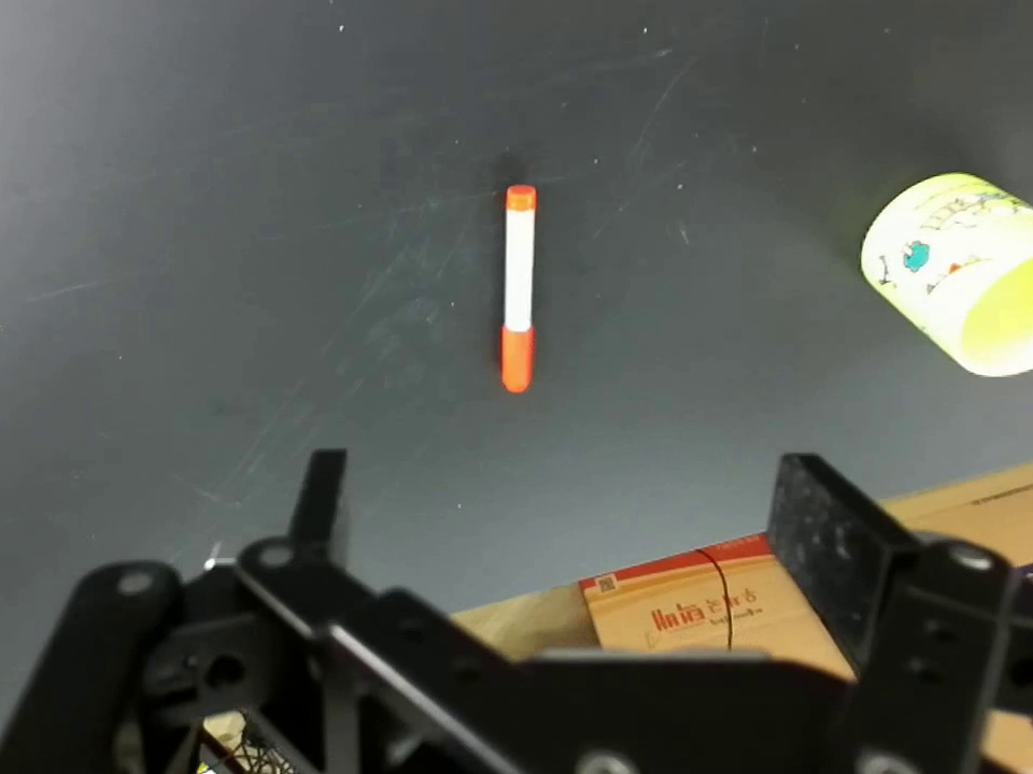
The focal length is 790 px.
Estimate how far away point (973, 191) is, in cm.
46.1
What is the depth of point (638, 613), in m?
1.68
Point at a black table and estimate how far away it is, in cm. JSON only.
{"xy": [48, 431], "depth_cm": 52.8}
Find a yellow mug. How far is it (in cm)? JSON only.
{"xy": [963, 258], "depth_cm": 43.1}
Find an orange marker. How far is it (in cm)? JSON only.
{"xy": [520, 285], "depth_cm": 47.8}
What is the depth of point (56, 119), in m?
0.41
